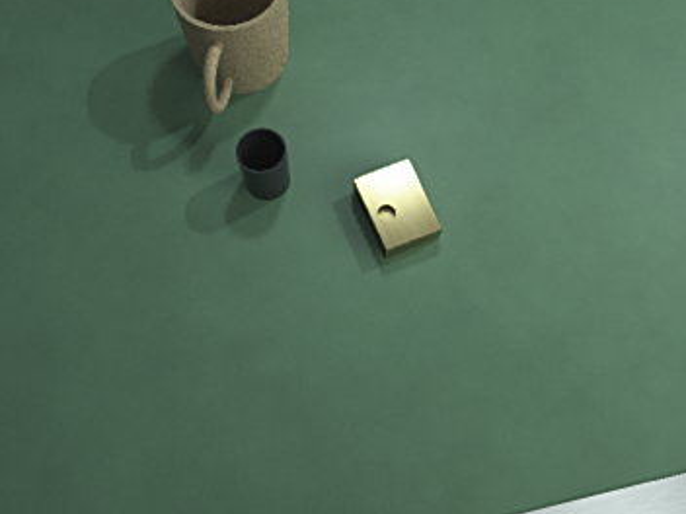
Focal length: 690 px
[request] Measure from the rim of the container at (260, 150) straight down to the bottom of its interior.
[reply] Approximately 42 mm
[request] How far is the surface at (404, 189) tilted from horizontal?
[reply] Approximately 0 degrees
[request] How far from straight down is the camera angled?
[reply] Approximately 19 degrees
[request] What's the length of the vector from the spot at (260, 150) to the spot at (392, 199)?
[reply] Approximately 113 mm
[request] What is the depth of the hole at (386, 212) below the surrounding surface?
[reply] Approximately 6 mm
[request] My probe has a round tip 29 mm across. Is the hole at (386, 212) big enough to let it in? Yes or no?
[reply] No
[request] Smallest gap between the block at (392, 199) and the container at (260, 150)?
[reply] Approximately 52 mm
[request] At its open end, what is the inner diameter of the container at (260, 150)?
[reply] Approximately 35 mm
